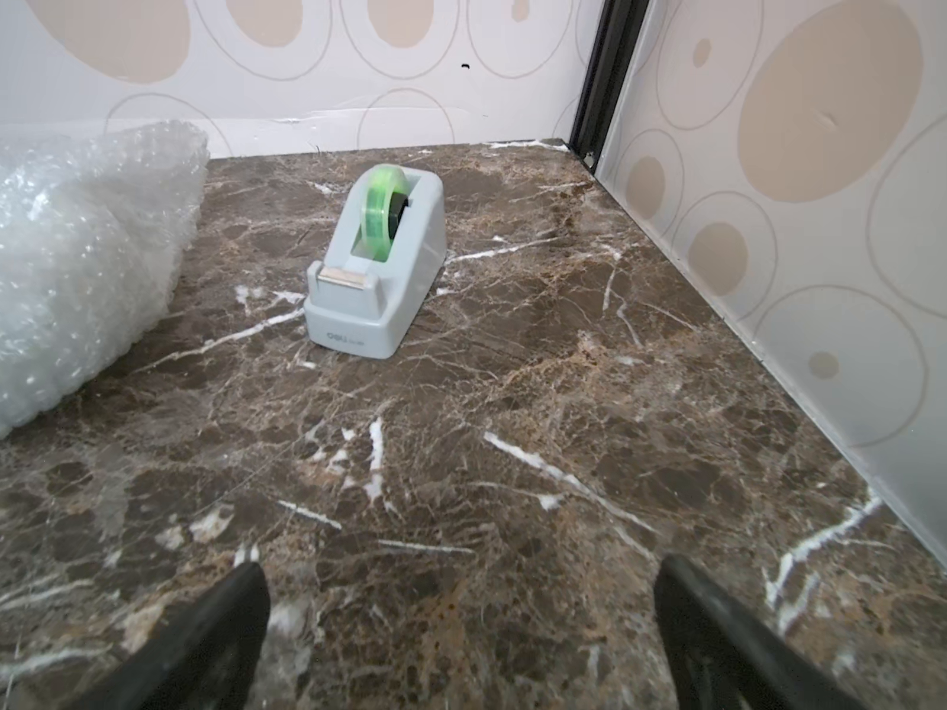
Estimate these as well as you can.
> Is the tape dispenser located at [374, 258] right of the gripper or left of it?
left
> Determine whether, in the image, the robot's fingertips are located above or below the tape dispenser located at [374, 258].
below
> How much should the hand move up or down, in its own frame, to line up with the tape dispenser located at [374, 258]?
3 cm up
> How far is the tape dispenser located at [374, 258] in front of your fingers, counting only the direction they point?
16 cm
